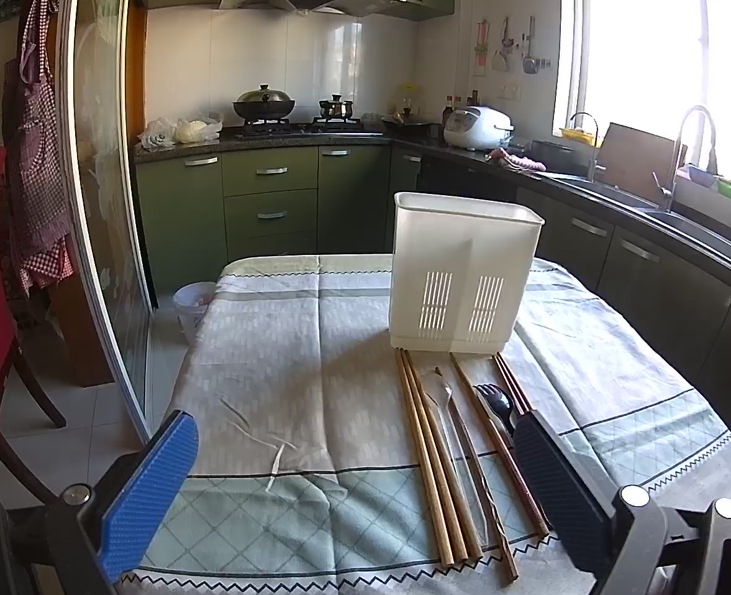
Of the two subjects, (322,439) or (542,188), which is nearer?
(322,439)

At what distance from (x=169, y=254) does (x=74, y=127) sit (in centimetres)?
107.8

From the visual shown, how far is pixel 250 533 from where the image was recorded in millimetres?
216

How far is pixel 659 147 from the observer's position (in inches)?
42.55

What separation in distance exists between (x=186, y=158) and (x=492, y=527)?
174.9 cm

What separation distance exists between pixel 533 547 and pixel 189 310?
1.52 meters

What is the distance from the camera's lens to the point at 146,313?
1.56 m

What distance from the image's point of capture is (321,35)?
76.41 inches

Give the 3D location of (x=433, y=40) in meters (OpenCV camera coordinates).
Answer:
(0.454, -1.682, 2.074)

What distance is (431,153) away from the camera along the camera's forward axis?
1.61 m

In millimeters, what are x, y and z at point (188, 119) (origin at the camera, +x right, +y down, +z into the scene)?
(-998, -1026, 1845)

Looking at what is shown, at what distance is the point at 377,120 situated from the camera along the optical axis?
2.25m

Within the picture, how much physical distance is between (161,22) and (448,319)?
7.491 ft

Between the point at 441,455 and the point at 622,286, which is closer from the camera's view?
the point at 441,455

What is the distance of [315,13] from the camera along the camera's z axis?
1.85 metres

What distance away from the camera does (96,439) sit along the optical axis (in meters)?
1.02

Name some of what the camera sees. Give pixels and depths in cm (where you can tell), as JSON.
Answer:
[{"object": "sliding glass door", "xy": [110, 182]}, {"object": "black plastic fork", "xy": [495, 400], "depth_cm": 33.6}, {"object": "clear plastic spoon", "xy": [448, 431]}, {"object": "white slotted utensil holder", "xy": [464, 272], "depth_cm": 36.3}, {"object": "grey-green patterned cloth", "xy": [296, 375], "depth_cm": 36.7}]

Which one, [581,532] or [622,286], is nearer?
[581,532]
